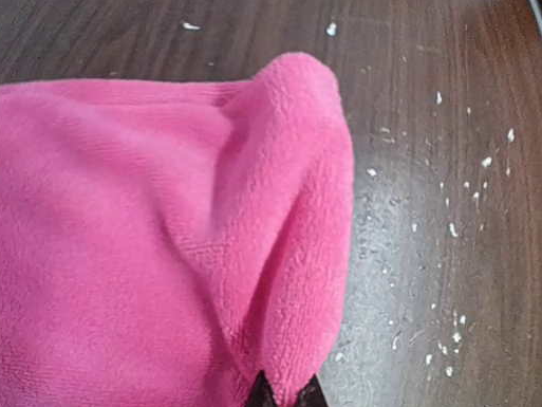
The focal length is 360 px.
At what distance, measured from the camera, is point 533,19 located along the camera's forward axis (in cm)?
21.9

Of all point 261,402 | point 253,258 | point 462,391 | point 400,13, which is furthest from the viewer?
point 400,13

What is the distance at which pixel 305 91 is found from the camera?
104mm

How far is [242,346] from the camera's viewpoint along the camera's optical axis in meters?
0.098

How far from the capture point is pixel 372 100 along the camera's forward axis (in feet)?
0.501

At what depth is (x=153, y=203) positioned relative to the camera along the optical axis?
0.357ft

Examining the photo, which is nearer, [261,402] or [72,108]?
[261,402]

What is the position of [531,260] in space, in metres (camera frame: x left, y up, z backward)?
(-0.136, -0.030, -0.150)

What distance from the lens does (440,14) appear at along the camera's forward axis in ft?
0.606

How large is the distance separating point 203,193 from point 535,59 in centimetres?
25.7

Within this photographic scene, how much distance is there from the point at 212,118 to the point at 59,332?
8.9cm

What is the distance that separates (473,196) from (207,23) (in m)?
0.149

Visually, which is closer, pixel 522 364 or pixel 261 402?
pixel 261 402

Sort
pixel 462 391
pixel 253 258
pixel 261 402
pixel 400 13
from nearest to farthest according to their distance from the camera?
1. pixel 261 402
2. pixel 253 258
3. pixel 462 391
4. pixel 400 13

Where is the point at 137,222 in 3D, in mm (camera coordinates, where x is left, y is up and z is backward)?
(42, -6, -107)

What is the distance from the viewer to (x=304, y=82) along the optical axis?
105 millimetres

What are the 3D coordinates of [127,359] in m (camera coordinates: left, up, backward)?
(0.045, -0.048, -0.097)

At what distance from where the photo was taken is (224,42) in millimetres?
146

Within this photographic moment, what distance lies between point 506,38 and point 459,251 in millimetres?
172

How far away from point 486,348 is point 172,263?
5.48 inches

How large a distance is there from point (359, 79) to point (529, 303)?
0.466 ft

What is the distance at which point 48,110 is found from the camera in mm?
105

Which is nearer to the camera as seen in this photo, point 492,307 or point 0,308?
point 0,308
